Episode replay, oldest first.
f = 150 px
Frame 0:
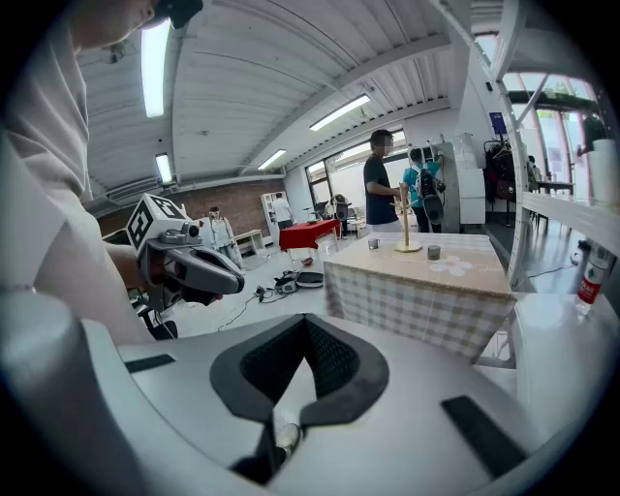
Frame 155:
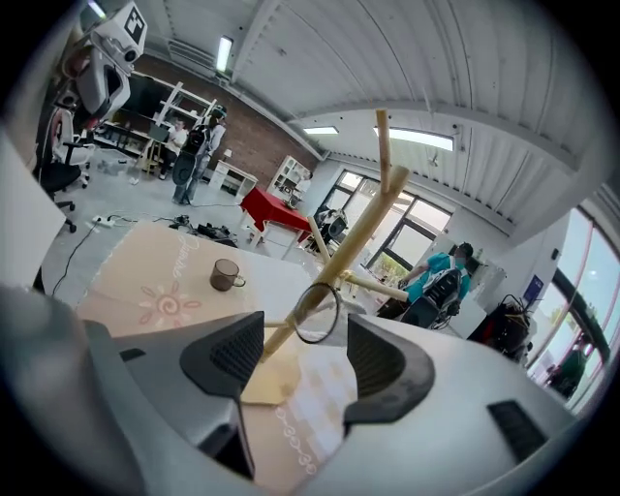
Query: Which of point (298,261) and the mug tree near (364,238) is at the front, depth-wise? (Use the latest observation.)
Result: the mug tree near (364,238)
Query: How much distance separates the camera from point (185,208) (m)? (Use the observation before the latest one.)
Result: roughly 3.48 m
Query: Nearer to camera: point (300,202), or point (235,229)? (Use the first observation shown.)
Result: point (235,229)
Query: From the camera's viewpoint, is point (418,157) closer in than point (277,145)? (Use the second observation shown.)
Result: yep
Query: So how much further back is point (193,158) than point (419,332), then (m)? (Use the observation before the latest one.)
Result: roughly 2.05 m
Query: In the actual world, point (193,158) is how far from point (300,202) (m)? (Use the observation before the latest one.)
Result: roughly 3.71 m
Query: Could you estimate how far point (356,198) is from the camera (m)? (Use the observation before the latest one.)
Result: roughly 4.14 m
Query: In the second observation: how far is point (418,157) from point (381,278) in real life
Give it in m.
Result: roughly 2.67 m
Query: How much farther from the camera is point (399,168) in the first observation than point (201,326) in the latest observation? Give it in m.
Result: 3.13 m
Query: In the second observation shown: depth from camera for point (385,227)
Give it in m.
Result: roughly 3.33 m
